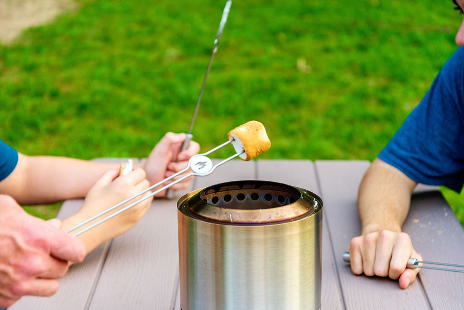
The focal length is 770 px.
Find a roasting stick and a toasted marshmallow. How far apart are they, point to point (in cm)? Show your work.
Roasting stick: pixel (199, 165), depth ≈ 86.9 cm
Toasted marshmallow: pixel (249, 139), depth ≈ 86.9 cm
Difference in the image plane ≈ 6.3 cm
Depth difference = 86.9 - 86.9 = 0.0 cm
Distance = sqrt(difference in the image plane^2 + depth difference^2) = sqrt(6.3^2 + 0.0^2) = 6.3 cm
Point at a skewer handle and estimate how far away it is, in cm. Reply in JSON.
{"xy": [408, 265], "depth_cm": 104.4}
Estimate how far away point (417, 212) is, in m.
1.263
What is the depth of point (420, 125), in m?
1.320
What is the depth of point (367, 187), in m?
1.269
